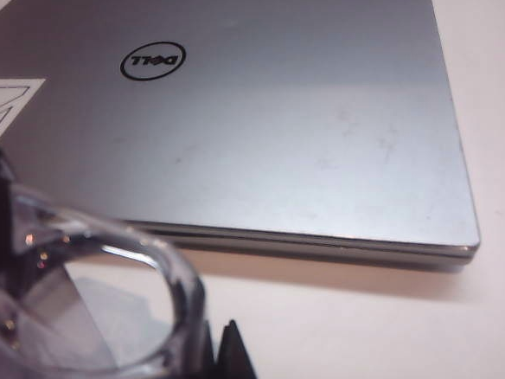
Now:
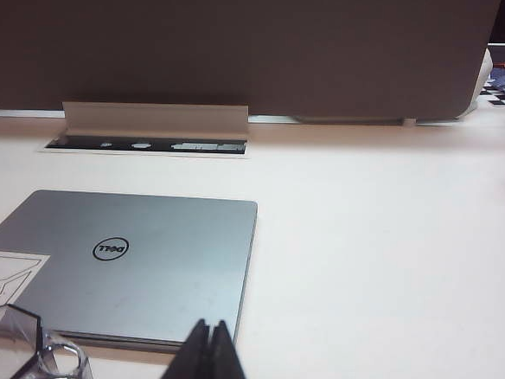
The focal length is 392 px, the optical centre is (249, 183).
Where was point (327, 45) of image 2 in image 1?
out of view
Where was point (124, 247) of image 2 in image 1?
[177, 56]
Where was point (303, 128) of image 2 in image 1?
out of view
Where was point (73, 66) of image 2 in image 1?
out of view
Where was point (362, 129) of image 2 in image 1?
out of view
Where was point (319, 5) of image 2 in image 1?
out of view
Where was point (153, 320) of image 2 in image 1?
[260, 189]
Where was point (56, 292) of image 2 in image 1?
[56, 141]
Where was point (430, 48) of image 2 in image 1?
out of view
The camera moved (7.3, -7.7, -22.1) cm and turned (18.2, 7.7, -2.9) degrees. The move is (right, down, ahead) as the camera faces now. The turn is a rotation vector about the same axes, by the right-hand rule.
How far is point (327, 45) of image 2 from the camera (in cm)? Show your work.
In image 1: out of view, so can't triangulate
Depth by eye ≈ 69.7 cm
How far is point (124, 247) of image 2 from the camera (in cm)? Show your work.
In image 1: (177, 56)
Lens distortion: small
Without the rotation = (177, 56) rotated by (-18.2, -7.7, 2.9) degrees = (129, 178)
Disparity in y = 178 - 247 = -69 px
Pixels from centre = 178 - 183 = -5 px
Depth = (focal length · move down - pixels from centre · move ahead) / disparity = (392 · (-7.7) - (-5) · (-22.1)) / (-69) = (-3018.4 - 110.5) / (-69) = -3128.9 / (-69) = 45.3 cm
